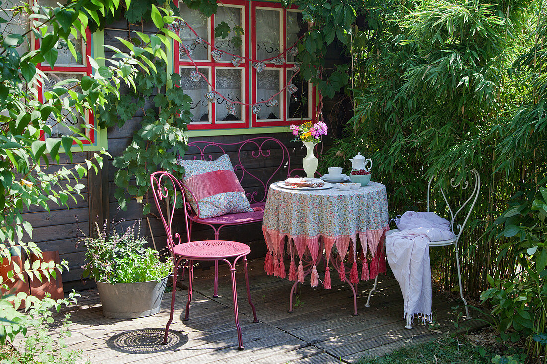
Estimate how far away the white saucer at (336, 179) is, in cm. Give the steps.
Edges: (319, 178), (349, 178)
Real size ~ 22.3 cm
Size in the image = 349 - 319 = 30 px
Focal length ~ 530 px
Depth = focal length * real size / size in the image = 530 * 22.3 / 30 = 394.0 cm
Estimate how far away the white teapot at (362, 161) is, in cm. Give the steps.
Edges: (348, 160), (371, 160)
Real size ~ 16.2 cm
Size in the image = 371 - 348 = 23 px
Depth = focal length * real size / size in the image = 530 * 16.2 / 23 = 373.3 cm
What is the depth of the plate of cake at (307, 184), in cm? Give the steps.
Edges: (276, 184), (332, 184)
Real size ~ 39.4 cm
Size in the image = 332 - 276 = 56 px
Depth = focal length * real size / size in the image = 530 * 39.4 / 56 = 372.9 cm
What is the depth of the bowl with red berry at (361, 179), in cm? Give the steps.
Edges: (349, 175), (371, 175)
Real size ~ 15.6 cm
Size in the image = 371 - 349 = 22 px
Depth = focal length * real size / size in the image = 530 * 15.6 / 22 = 375.8 cm
